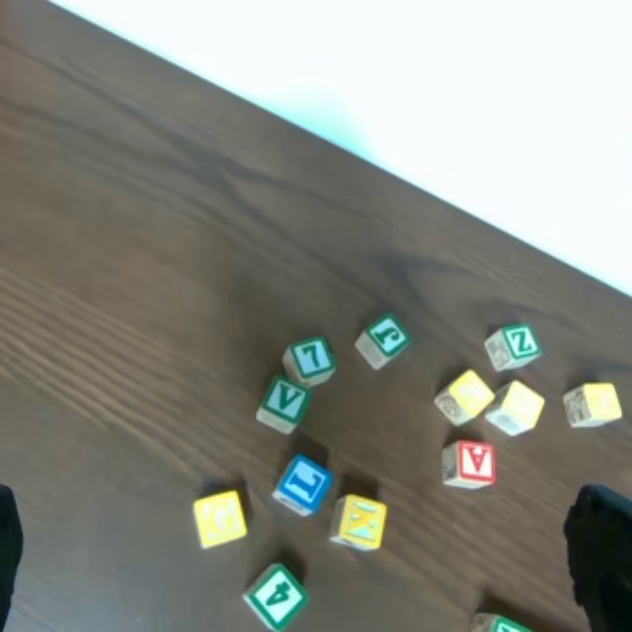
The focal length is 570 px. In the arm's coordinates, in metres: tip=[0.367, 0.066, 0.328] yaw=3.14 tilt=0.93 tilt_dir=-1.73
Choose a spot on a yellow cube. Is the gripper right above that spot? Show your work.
Yellow cube: at (220, 518)
Spot straight below the gripper: (186, 578)
Error right in the image: about 0.018 m
Error up in the image: about 0.036 m
Image right, in the arm's axes = (cos(yaw), sin(yaw)) = (cos(3.14), sin(3.14)) = (-1.000, 0.002)
Image up, in the arm's axes = (-sin(yaw), cos(yaw)) = (-0.002, -1.000)
Move = error right * image right + error up * image up = 0.018 * (-1.000, 0.002) + 0.036 * (-0.002, -1.000) = (-0.018, -0.036) m
Target = tip + move = (0.367, 0.066) + (-0.018, -0.036) = (0.349, 0.030) m
Length of the move = sqrt((-0.018)^2 + (-0.036)^2) = 0.040 m
Lined up (within 0.02 m)? 0.040 >= 0.02, so no
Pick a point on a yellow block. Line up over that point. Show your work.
Yellow block: at (364, 511)
Spot straight below the gripper: (186, 578)
Error right in the image: about 0.119 m
Error up in the image: about 0.044 m
Image right, in the arm's axes = (cos(yaw), sin(yaw)) = (cos(3.14), sin(3.14)) = (-1.000, 0.002)
Image up, in the arm's axes = (-sin(yaw), cos(yaw)) = (-0.002, -1.000)
Move = error right * image right + error up * image up = 0.119 * (-1.000, 0.002) + 0.044 * (-0.002, -1.000) = (-0.119, -0.044) m
Target = tip + move = (0.367, 0.066) + (-0.119, -0.044) = (0.248, 0.022) m
Length of the move = sqrt((-0.119)^2 + (-0.044)^2) = 0.127 m
Lined up to begin with (within 0.02 m)? 0.127 >= 0.02, so no
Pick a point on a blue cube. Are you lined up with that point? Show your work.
Blue cube: at (306, 481)
Spot straight below the gripper: (186, 578)
Error right in the image: about 0.077 m
Error up in the image: about 0.063 m
Image right, in the arm's axes = (cos(yaw), sin(yaw)) = (cos(3.14), sin(3.14)) = (-1.000, 0.002)
Image up, in the arm's axes = (-sin(yaw), cos(yaw)) = (-0.002, -1.000)
Move = error right * image right + error up * image up = 0.077 * (-1.000, 0.002) + 0.063 * (-0.002, -1.000) = (-0.077, -0.063) m
Target = tip + move = (0.367, 0.066) + (-0.077, -0.063) = (0.290, 0.003) m
Length of the move = sqrt((-0.077)^2 + (-0.063)^2) = 0.099 m
Lined up (within 0.02 m)? 0.099 >= 0.02, so no
